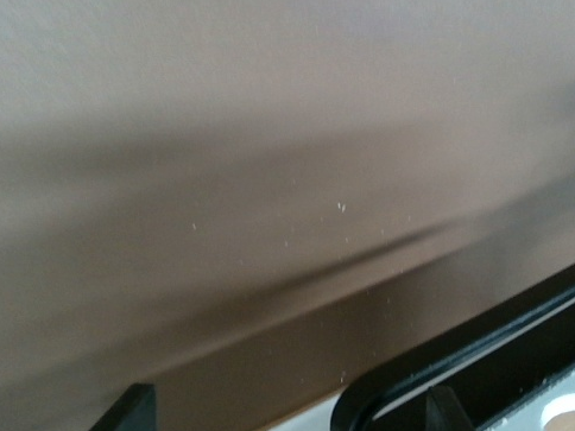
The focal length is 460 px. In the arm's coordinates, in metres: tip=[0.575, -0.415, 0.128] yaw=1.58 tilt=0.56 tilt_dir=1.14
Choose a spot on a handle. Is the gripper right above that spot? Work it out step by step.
Handle: at (398, 376)
Going straight down, the gripper lands at: (193, 265)
Offset right in the picture ≈ 0.050 m
Offset up in the picture ≈ -0.012 m
Picture right, in the arm's axes = (cos(yaw), sin(yaw)) = (cos(1.58), sin(1.58)) = (-0.009, 1.000)
Picture up, in the arm's axes = (-sin(yaw), cos(yaw)) = (-1.000, -0.009)
Move = offset right × picture right + offset up × picture up = 0.050 × (-0.009, 1.000) + (-0.012) × (-1.000, -0.009) = (0.012, 0.050) m
Target = tip + move = (0.575, -0.415) + (0.012, 0.050) = (0.587, -0.365) m
Distance to move = √(0.012² + 0.050²) = 0.051 m
Lined up (within 0.02 m)? 0.051 ≥ 0.02, so no
